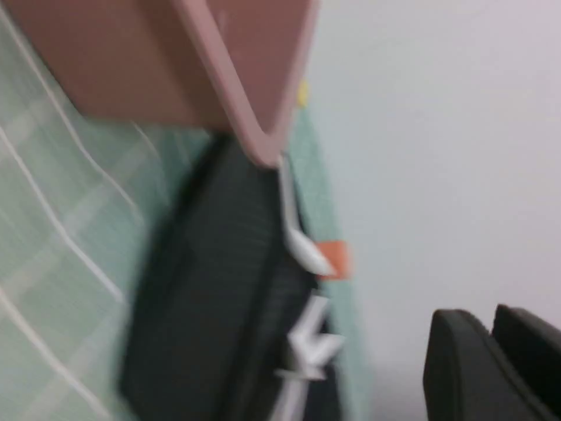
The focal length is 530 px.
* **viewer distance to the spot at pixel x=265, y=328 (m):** 0.46
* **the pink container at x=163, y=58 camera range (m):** 0.20
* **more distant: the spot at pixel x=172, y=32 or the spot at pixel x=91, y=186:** spot at pixel x=91, y=186
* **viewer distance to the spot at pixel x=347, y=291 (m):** 0.80
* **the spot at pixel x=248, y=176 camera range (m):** 0.46
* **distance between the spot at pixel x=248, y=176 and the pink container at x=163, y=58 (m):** 0.27
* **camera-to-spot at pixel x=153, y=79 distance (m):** 0.21
